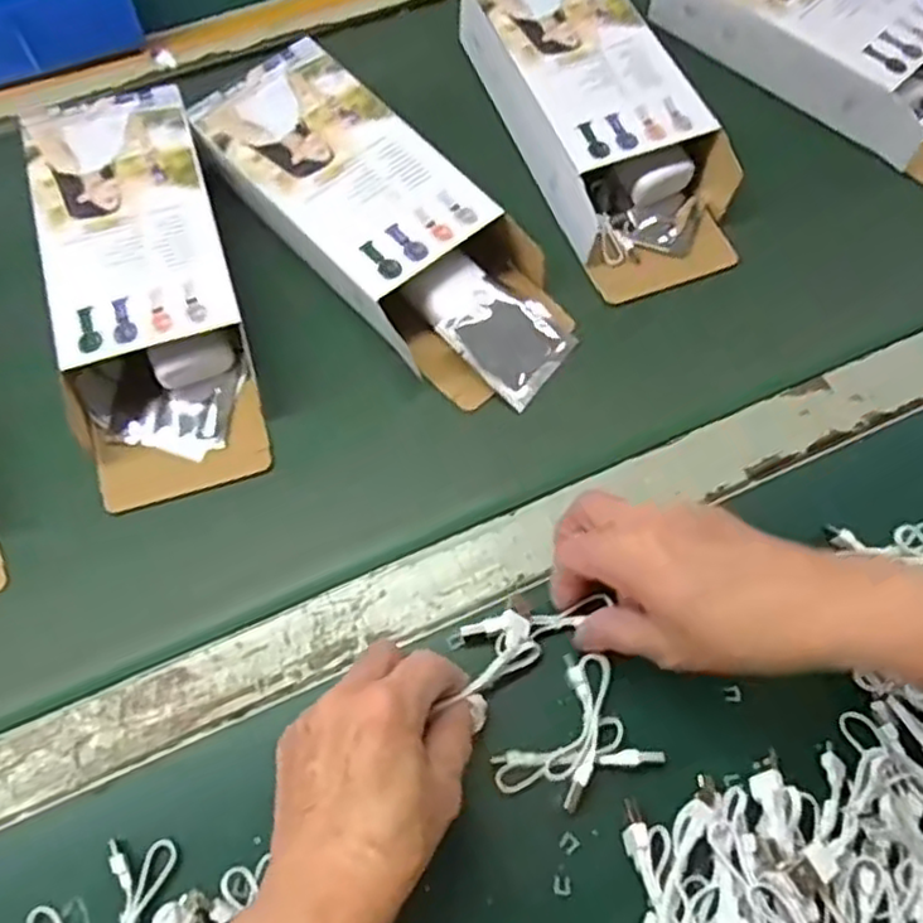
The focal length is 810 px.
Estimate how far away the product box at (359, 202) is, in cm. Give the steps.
Opposite edges: (243, 76), (548, 379)
True size ≈ 26.2 cm
Size in pixels = √((548 − 243)² + (379 − 76)²) = 430 px
Distance from the camera = focal length × true size ÷ size in pixels = 810 × 26.2 ÷ 430 = 49.4 cm
